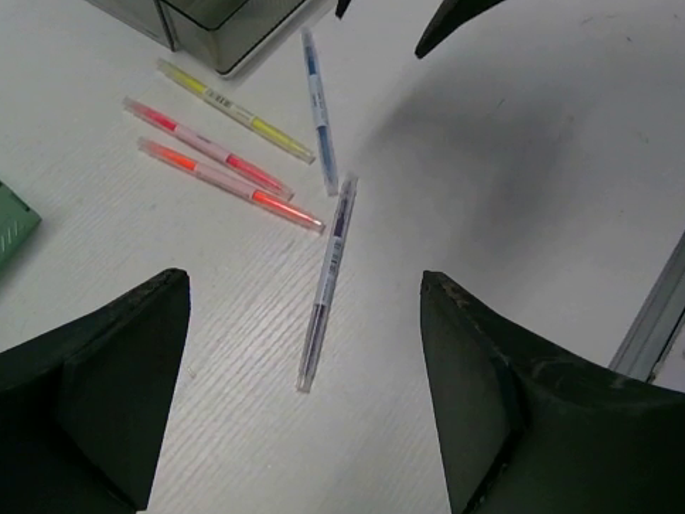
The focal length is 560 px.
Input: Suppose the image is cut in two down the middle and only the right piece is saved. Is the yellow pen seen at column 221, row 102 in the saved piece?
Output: no
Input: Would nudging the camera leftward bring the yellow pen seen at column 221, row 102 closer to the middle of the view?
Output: yes
